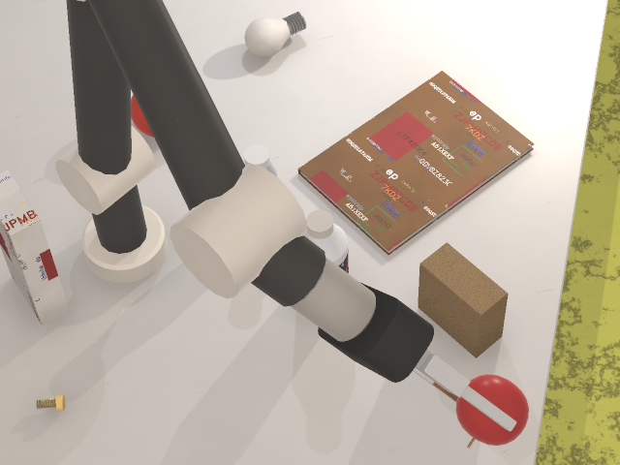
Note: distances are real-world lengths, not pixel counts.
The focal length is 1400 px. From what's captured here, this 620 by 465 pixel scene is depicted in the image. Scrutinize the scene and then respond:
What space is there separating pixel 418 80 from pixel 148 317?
483 millimetres

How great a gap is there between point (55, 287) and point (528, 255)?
55.0 centimetres

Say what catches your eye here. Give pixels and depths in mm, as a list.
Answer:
- book (415,161): 1724 mm
- bolt (52,403): 1538 mm

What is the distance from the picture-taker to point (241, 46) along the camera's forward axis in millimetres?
1864

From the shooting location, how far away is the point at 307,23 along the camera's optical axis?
1884 mm

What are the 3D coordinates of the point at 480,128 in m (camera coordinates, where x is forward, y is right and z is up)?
(1.752, 0.213, 0.130)

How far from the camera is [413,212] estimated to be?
167.8 cm

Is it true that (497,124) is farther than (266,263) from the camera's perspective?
Yes

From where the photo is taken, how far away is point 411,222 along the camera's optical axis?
1.670m

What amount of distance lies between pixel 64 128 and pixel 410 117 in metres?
0.442

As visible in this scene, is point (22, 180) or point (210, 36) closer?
point (22, 180)

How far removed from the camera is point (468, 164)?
1.718m

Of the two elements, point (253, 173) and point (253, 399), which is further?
point (253, 399)

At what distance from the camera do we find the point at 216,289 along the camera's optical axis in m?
1.120

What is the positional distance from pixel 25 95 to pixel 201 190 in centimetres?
78.8

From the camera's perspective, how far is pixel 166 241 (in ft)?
5.440

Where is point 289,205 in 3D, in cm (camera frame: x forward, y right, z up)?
(110.2, -1.6, 2.1)

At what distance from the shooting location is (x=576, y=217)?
2.428m
